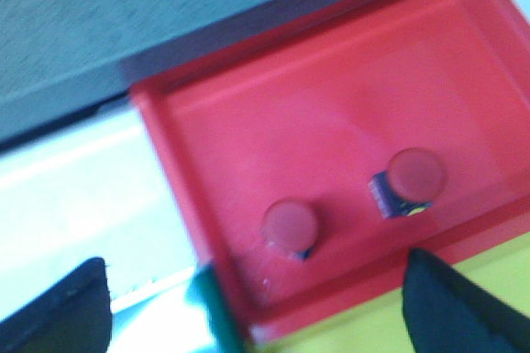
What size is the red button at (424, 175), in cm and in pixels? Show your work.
Actual span ≈ 3.7 cm
Edges: (387, 175), (446, 175)
Span in pixels = 446 − 387 = 59 px
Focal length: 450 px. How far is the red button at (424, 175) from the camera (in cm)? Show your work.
Distance = focal length × actual span / span in pixels = 450 × 3.7 / 59 = 28.2 cm
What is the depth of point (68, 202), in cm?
39.4
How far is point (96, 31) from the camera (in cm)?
31.7
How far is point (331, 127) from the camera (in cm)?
39.4
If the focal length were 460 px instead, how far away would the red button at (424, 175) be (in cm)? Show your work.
Distance = focal length × actual span / span in pixels = 460 × 3.7 / 59 = 28.8 cm
